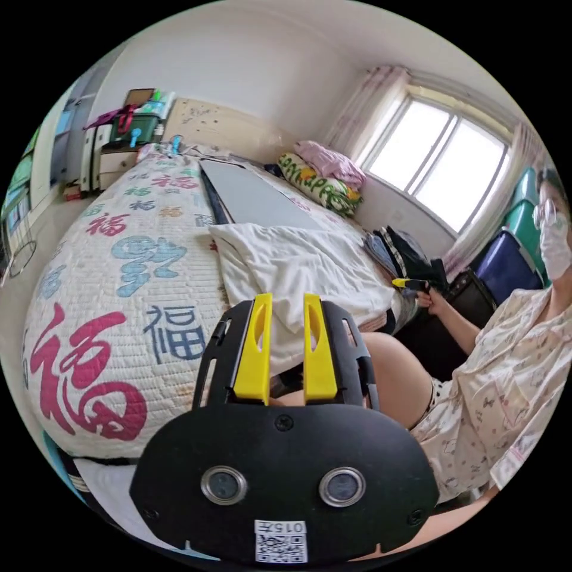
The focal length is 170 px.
(1) What is the depth value of the spot at 413,326?
Solution: approx. 1277 mm
(2) I need the actual distance from the spot at 227,231 to the spot at 326,176, not the on-screen one.
Solution: approx. 2105 mm
(3) Where along the depth axis is the spot at 298,283, counting from the camera?
Solution: approx. 521 mm
